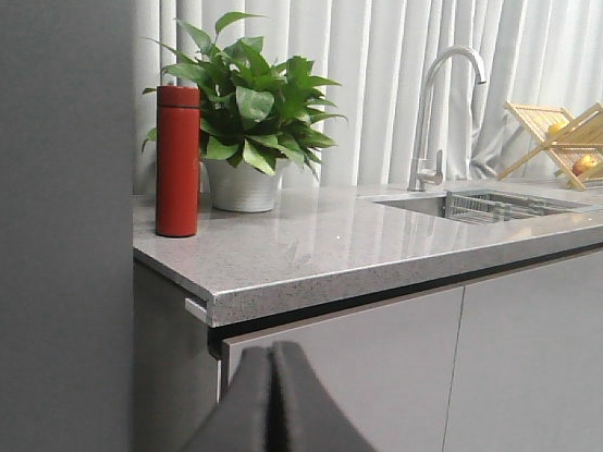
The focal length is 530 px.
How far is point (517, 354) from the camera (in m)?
1.12
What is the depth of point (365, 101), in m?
1.64
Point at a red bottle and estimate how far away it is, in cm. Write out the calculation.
Position in the image: (177, 102)
Edges: (177, 235), (178, 86)
Size in pixels = sqrt((178 - 177)^2 + (235 - 86)^2) = 149 px
Actual size ≈ 24.5 cm
Depth = focal length * actual size / size in pixels = 530 * 24.5 / 149 = 87.1 cm
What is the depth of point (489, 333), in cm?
103.8
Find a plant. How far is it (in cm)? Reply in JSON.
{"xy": [260, 107], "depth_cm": 105.0}
